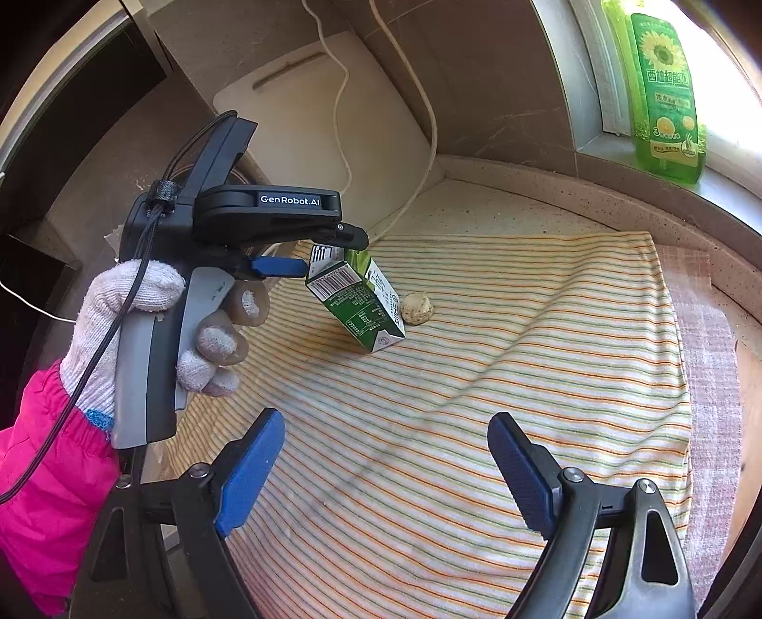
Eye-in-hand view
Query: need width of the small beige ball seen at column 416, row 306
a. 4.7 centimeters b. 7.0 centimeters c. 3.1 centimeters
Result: c
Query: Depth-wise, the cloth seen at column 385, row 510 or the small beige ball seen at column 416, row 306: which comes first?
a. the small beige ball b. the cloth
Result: b
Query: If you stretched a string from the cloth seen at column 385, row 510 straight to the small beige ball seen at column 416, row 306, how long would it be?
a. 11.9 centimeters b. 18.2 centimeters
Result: b
